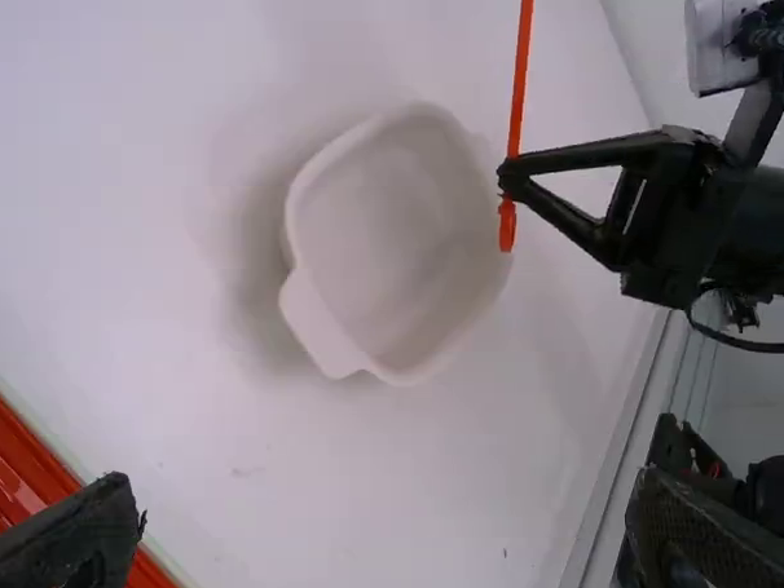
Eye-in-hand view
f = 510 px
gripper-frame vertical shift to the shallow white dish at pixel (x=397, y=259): Down by 4.9 cm
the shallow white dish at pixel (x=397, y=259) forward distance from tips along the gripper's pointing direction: 26.7 cm
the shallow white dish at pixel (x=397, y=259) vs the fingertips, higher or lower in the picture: Higher
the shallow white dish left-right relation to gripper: Right
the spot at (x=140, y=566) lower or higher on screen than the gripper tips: Lower
